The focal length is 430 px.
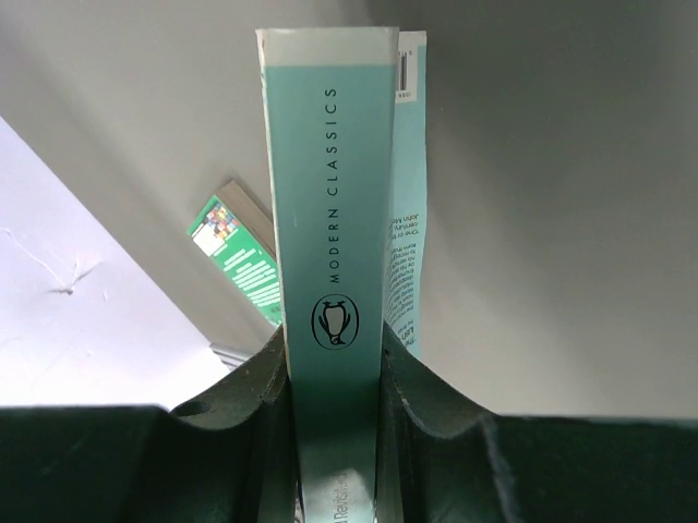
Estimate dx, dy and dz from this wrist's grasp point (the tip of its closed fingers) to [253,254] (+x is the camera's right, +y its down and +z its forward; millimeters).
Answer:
(-78, -29, 219)

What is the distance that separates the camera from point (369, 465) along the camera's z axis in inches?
4.33

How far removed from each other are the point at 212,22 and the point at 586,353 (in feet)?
0.914

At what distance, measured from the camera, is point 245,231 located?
348 mm

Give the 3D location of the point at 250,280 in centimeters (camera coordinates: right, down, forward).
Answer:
(-9.6, 1.5, 41.6)

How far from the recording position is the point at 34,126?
23.63 inches

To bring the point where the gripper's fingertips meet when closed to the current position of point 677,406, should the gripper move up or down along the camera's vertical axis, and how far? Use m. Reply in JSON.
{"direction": "down", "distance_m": 0.053}

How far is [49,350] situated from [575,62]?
0.847 meters

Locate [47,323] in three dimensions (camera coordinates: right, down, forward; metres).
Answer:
(-0.512, 0.099, 0.718)

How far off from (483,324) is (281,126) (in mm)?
230

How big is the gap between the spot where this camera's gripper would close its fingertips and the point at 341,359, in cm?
5.4

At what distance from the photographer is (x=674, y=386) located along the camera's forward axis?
0.211 metres

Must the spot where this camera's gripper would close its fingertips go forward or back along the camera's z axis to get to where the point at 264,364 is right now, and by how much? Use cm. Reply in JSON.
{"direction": "back", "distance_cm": 5.1}

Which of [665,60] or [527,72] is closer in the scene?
[665,60]

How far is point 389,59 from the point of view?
0.223 ft

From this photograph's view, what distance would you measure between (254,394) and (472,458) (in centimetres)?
5.0

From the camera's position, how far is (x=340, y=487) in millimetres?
112

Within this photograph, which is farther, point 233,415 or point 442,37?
point 442,37

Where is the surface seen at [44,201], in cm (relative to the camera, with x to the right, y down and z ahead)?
(-51.9, -10.9, 71.9)

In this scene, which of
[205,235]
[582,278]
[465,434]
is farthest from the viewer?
[205,235]

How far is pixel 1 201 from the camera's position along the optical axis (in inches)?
26.99

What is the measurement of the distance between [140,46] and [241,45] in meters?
0.113

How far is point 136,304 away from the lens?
0.804 m

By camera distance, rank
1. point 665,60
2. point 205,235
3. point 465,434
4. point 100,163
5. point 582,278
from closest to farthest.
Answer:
point 465,434 < point 665,60 < point 582,278 < point 205,235 < point 100,163

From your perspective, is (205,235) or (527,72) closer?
(527,72)

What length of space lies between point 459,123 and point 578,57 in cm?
5.4

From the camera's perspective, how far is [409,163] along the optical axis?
0.214 meters
